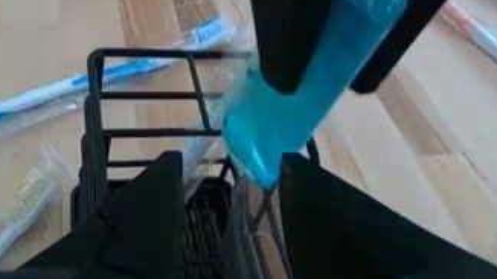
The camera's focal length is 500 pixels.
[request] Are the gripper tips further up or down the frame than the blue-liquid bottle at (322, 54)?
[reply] down
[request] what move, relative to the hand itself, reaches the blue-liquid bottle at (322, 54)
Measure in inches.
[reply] right by 0.9 / up by 0.9 / forward by 0.6
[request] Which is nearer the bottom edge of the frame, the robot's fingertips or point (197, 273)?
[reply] point (197, 273)
